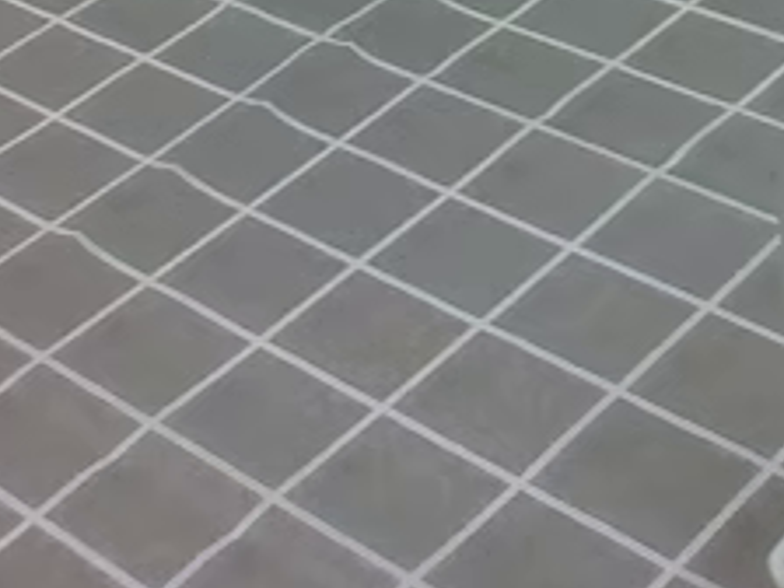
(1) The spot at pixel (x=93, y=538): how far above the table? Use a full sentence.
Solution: Relative to the table, the height of the spot at pixel (x=93, y=538) is 0.0 cm.
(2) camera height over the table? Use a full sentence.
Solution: The lens's height over the table is 36.5 cm.
